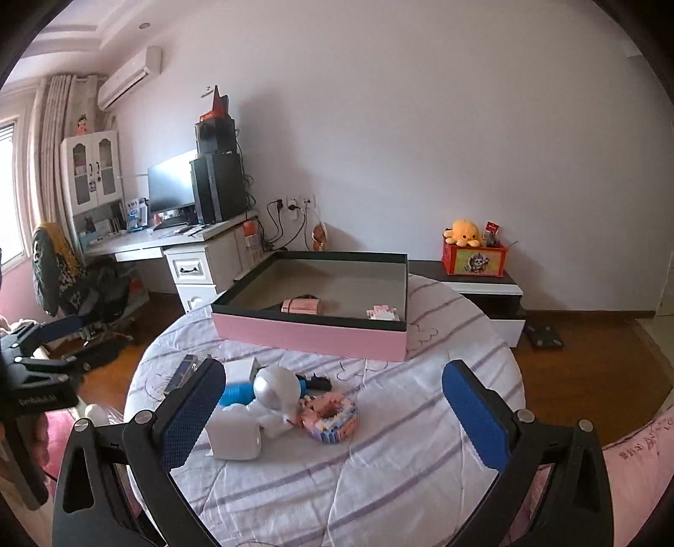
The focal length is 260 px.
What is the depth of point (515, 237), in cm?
124.2
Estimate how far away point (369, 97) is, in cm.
110.1
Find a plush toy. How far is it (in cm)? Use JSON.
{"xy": [464, 232], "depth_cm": 113.4}
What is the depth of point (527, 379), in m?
0.987
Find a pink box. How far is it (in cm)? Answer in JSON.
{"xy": [349, 283], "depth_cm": 51.1}
